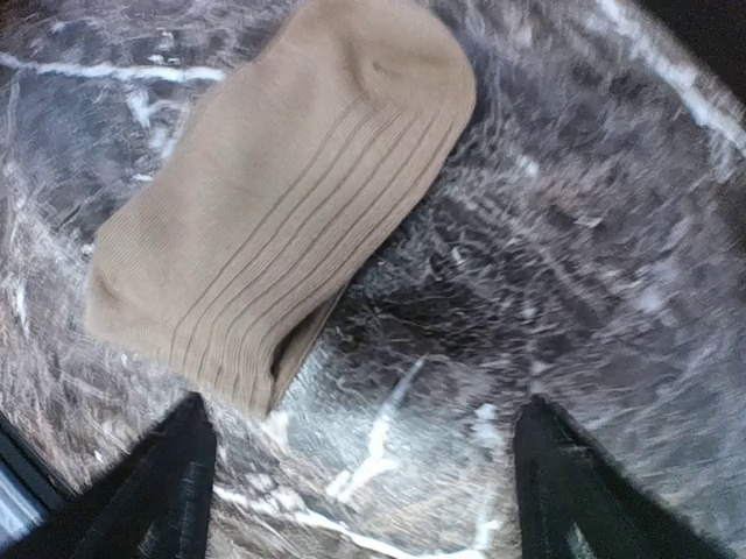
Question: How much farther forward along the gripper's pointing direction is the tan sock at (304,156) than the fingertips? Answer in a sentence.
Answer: Projected onto the approach axis, the distance from the fingertips to the tan sock at (304,156) comes to 8 cm.

